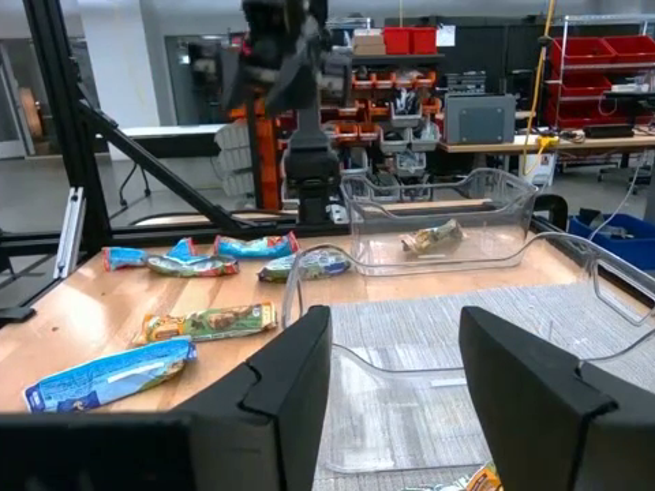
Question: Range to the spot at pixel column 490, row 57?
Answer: 3415 mm

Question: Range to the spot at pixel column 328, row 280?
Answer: 571 mm

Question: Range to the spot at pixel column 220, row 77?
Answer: 457 mm

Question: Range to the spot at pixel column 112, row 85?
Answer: 4765 mm

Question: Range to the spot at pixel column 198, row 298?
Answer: 548 mm

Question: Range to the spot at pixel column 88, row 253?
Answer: 716 mm

